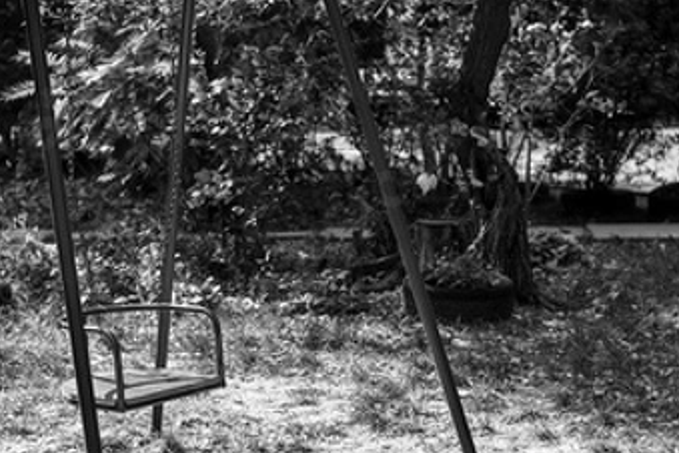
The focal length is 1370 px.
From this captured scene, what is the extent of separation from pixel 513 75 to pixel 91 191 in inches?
122

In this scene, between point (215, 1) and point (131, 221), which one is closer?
point (215, 1)

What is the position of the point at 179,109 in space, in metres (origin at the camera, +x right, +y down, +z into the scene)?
(-0.60, -0.44, 5.15)

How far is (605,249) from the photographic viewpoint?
9.44m

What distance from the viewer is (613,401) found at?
5912 millimetres

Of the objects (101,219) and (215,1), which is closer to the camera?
(215,1)

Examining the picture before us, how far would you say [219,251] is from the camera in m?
8.55

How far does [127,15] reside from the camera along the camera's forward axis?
7.99 meters

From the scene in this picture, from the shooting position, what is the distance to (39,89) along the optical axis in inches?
133

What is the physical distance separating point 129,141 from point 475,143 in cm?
258

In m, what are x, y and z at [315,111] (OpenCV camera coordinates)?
(-0.14, -0.68, 8.10)

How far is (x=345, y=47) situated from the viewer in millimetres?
4203

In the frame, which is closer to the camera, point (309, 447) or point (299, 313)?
point (309, 447)

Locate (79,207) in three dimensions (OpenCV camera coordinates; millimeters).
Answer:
(-1773, -129, 9336)

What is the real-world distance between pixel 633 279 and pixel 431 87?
1.74 meters

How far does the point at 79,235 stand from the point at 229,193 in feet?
3.86

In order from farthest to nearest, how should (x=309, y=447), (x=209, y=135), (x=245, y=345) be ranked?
(x=209, y=135) → (x=245, y=345) → (x=309, y=447)

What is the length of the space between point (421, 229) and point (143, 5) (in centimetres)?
203

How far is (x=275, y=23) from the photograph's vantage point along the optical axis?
7.98 meters

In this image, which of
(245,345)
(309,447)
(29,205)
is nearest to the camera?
(309,447)

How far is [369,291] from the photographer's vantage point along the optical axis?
807cm

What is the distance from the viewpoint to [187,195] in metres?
8.67

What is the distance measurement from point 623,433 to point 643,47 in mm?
5068
